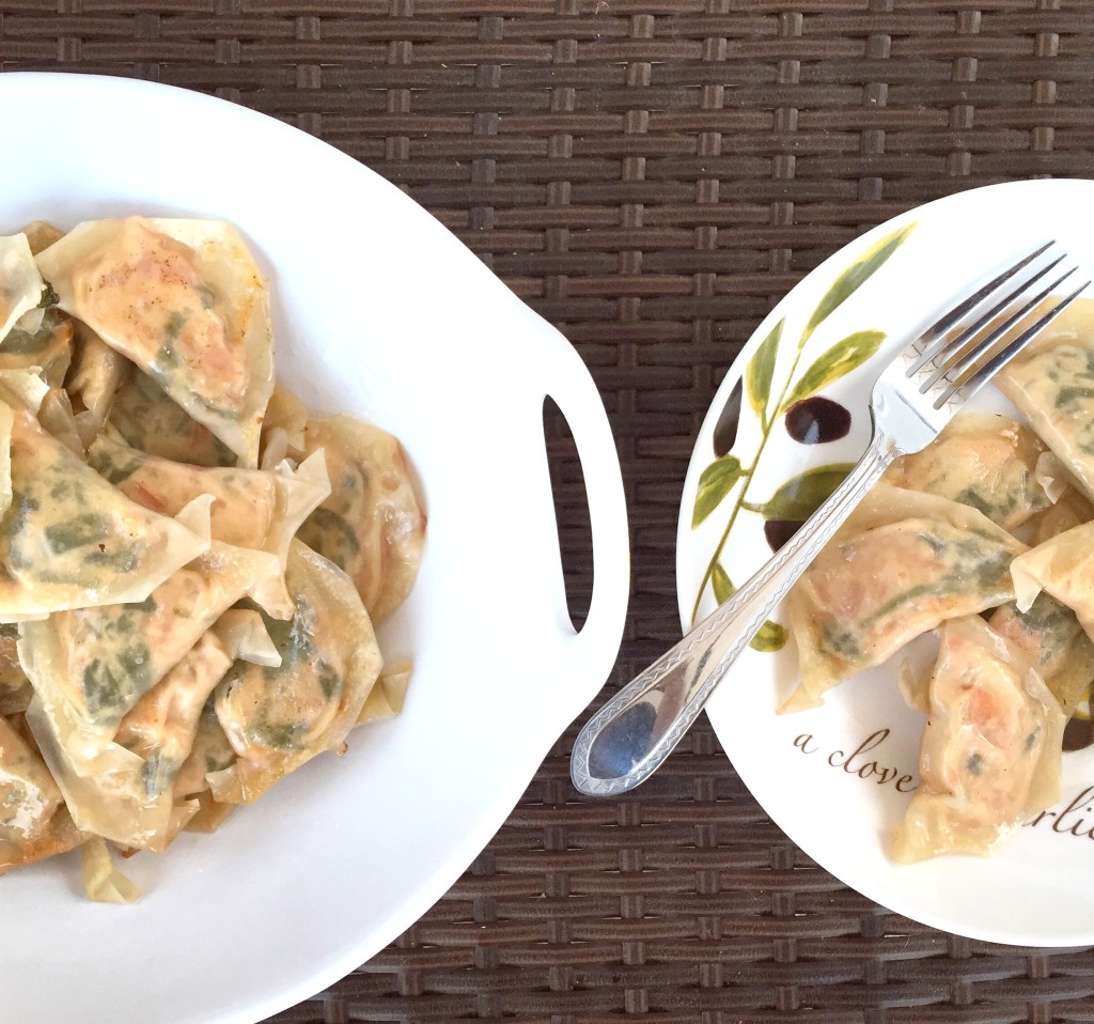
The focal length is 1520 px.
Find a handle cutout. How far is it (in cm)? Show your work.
Location: (568, 511)
Endpoints: (549, 394), (582, 624)
Span in pixels = √((582 - 549)² + (624 - 394)²) = 232 px
Real span ≈ 6.6 cm
Distance = focal length × real span / span in pixels = 1520 × 6.6 / 232 = 43.2 cm
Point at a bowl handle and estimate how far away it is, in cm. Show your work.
Location: (602, 516)
Endpoints: (568, 342), (595, 694)
Span in pixels = √((595 - 568)² + (694 - 342)²) = 353 px
Real span ≈ 8.4 cm
Distance = focal length × real span / span in pixels = 1520 × 8.4 / 353 = 36.2 cm
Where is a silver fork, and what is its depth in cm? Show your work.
Location: (894, 434)
Endpoints: (583, 789), (1051, 242)
Span in pixels = √((1051 - 583)² + (789 - 242)²) = 720 px
Real span ≈ 19.1 cm
Distance = focal length × real span / span in pixels = 1520 × 19.1 / 720 = 40.3 cm
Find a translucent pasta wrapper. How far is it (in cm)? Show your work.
Location: (299, 683)
Endpoints: (239, 801), (347, 577)
Span in pixels = √((347 - 239)² + (801 - 577)²) = 249 px
Real span ≈ 6.4 cm
Distance = focal length × real span / span in pixels = 1520 × 6.4 / 249 = 39.1 cm
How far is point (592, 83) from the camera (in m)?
0.431
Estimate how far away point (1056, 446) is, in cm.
41.8
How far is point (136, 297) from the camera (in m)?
0.383
